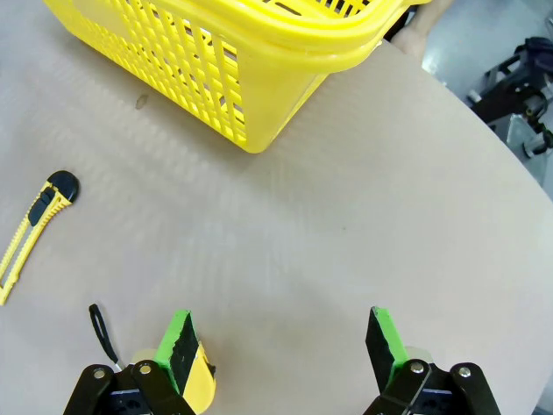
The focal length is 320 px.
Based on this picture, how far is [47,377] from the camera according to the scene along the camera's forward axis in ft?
0.661

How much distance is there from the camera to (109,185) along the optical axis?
24.9cm

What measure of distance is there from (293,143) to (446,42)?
1986 millimetres

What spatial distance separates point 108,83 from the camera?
270mm

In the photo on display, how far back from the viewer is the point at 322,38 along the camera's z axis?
7.6cm

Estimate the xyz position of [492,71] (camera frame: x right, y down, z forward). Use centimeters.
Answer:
(130.1, -83.1, 148.0)

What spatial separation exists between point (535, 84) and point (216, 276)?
63.57 inches

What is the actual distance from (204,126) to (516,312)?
1.283 ft

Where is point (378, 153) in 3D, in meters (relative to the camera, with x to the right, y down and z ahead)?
(0.097, -0.052, 0.289)

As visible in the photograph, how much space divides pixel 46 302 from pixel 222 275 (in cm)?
16.4

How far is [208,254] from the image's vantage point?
0.814 feet

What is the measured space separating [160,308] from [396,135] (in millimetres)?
269

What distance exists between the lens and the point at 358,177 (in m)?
0.280

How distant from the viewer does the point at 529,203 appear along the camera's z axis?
0.309 metres

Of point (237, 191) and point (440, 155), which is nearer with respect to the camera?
point (237, 191)

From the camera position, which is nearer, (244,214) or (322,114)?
(244,214)

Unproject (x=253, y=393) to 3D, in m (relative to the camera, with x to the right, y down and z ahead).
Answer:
(-0.019, 0.151, 0.227)

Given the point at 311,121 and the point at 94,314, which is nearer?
the point at 94,314

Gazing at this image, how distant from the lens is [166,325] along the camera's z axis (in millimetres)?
231

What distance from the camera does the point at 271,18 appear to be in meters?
0.075

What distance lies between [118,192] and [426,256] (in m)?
0.283
